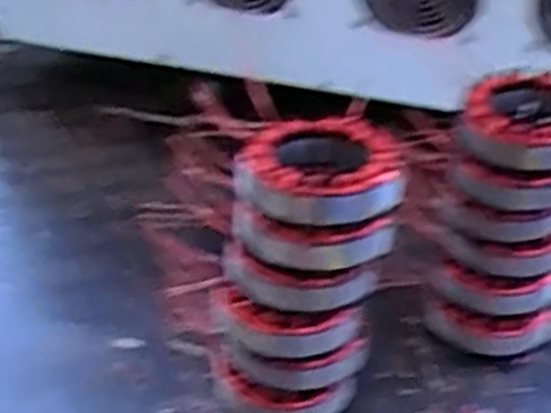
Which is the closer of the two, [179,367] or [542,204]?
[542,204]

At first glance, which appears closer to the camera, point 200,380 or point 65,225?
point 200,380

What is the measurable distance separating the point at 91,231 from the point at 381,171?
1.210 feet

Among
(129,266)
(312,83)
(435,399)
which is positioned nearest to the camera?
(435,399)

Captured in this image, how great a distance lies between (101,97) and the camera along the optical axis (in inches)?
37.66

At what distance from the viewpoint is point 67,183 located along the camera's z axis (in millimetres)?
804

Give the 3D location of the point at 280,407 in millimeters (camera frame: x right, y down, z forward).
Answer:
(3, 130, 531)

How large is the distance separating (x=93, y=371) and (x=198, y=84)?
42.8cm

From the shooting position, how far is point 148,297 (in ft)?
2.13

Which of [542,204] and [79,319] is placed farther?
[79,319]

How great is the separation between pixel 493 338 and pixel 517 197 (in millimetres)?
110

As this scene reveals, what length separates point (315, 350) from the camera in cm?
48.7

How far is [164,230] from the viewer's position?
1.772 feet

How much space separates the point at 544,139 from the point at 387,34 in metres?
0.33

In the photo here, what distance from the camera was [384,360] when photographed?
0.59 meters

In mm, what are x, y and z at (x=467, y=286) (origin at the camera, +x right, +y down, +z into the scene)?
(134, 56, 573)

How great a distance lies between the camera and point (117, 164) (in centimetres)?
80.9

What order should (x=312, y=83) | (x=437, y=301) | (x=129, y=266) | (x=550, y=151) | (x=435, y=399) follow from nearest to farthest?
(x=550, y=151), (x=435, y=399), (x=437, y=301), (x=129, y=266), (x=312, y=83)

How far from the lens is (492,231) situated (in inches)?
21.33

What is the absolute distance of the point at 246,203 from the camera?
480mm

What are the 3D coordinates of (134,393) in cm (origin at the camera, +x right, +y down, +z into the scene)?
(-9.6, 12.8, 56.6)

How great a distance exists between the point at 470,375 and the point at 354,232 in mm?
192

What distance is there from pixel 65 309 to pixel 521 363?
34.6 cm
